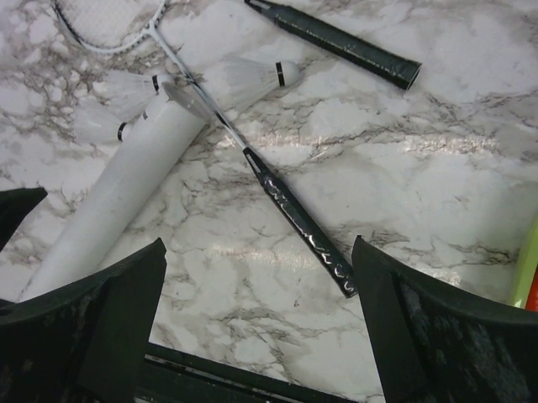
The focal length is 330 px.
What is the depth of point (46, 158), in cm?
51.9
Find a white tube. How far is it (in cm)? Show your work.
Pixel: (161, 134)
Edges: (92, 189), (132, 218)
Span in the image = √((132 - 92)² + (218 - 189)²) = 49 px
Real span ≈ 6.1 cm
Depth = focal length × real span / span in the image = 330 × 6.1 / 49 = 41.1 cm
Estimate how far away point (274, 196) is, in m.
0.38
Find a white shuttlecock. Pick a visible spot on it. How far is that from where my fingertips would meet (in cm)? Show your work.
Where the fingertips would meet: at (257, 246), depth ≈ 14.9 cm
White shuttlecock: at (96, 126), depth ≈ 47.0 cm
Ahead = object depth - fingertip depth = 47.0 - 14.9 = 32.1 cm
Right of the fingertips ≈ -24.5 cm
Down from the fingertips ≈ -13.0 cm
Distance = √(ahead² + right² + down²) = √(32.1² + (-24.5)² + (-13.0)²) = 42.4 cm
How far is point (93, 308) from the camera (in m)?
0.09
